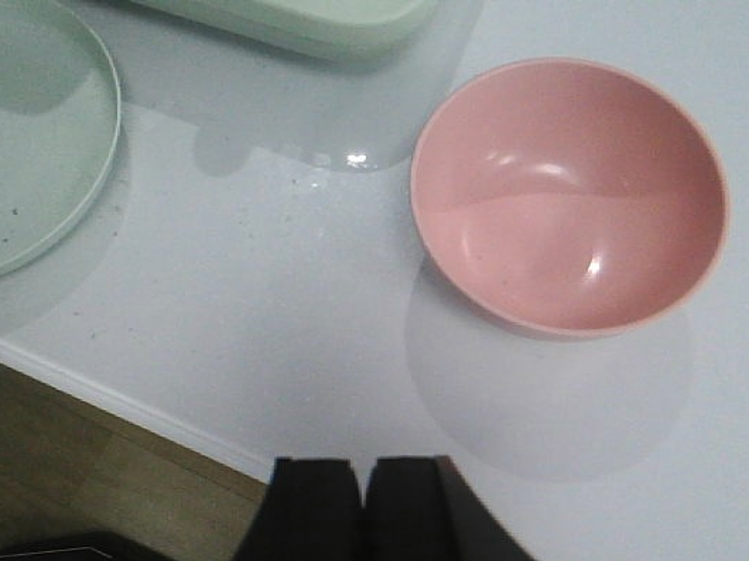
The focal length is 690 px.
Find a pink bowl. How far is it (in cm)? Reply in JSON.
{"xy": [570, 204], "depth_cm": 35.0}
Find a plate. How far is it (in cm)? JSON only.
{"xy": [10, 84], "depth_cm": 38.2}
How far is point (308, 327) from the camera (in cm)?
34.2
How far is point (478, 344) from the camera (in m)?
0.339
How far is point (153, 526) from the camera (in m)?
1.084
